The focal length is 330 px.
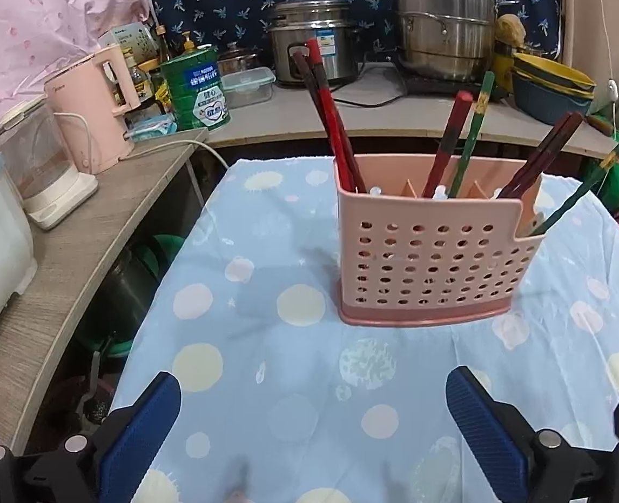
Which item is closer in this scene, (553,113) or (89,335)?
(89,335)

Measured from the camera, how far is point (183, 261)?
39.7 centimetres

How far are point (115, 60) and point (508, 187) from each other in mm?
668

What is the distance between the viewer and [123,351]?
53.1 cm

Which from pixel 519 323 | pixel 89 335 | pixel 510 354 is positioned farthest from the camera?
pixel 89 335

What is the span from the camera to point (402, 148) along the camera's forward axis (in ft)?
2.10

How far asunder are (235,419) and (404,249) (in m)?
0.20

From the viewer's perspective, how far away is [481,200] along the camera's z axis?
0.20 metres

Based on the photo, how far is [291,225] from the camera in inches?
16.64

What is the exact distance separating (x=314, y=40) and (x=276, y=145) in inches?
17.96

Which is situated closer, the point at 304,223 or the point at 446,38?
the point at 304,223

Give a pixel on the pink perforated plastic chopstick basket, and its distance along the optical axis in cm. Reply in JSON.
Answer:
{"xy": [434, 259], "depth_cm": 24.8}

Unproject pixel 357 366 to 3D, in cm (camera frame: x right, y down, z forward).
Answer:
(4.2, 10.0, 27.8)

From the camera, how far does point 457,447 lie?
0.697 feet

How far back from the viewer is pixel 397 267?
0.841 feet

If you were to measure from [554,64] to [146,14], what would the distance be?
1363 millimetres

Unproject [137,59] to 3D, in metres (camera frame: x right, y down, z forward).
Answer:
(-0.574, -0.659, 0.875)

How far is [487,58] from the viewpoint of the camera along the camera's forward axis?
670mm
